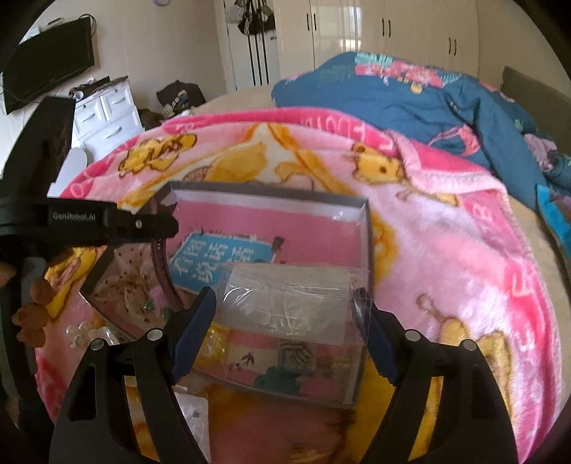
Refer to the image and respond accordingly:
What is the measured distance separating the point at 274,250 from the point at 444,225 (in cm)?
23.0

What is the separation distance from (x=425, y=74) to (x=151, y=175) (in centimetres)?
65.5

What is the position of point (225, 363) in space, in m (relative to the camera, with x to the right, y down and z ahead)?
(-0.051, 0.112, 0.160)

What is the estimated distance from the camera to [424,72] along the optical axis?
314mm

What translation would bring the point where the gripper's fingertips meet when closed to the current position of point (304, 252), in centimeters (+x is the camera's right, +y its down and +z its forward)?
(2.2, -1.6, 11.7)

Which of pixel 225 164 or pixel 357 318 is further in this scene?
pixel 225 164

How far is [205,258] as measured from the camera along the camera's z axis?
24.3cm

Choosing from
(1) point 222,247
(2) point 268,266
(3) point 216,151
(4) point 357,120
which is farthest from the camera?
(3) point 216,151

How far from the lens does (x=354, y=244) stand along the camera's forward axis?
9.82 inches

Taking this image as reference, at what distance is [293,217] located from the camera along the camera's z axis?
28.7cm

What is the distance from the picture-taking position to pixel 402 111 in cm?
36.3

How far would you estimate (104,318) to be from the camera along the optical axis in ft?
0.50

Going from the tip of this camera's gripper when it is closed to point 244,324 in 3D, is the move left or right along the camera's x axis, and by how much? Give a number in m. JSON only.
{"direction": "left", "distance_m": 0.023}

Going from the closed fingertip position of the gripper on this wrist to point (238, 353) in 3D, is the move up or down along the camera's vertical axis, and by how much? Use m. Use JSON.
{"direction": "down", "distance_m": 0.067}

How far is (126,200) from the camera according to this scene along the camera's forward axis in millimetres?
350

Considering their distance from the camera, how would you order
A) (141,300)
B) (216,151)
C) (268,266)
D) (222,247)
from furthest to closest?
(216,151), (222,247), (141,300), (268,266)

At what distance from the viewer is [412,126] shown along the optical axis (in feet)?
1.24

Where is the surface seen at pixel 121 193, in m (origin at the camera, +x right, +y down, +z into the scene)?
(-0.347, -0.086, 0.368)

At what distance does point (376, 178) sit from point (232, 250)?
0.25 m

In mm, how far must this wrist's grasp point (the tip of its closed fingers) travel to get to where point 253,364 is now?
85

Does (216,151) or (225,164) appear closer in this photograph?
(225,164)

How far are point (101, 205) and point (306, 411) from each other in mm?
199

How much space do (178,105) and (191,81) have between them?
78.5 centimetres

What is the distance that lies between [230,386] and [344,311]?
10.4 cm

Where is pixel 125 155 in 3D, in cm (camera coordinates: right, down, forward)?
(-43.4, -21.6, 45.6)

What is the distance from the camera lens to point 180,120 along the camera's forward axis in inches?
23.28

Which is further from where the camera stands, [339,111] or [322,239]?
[339,111]
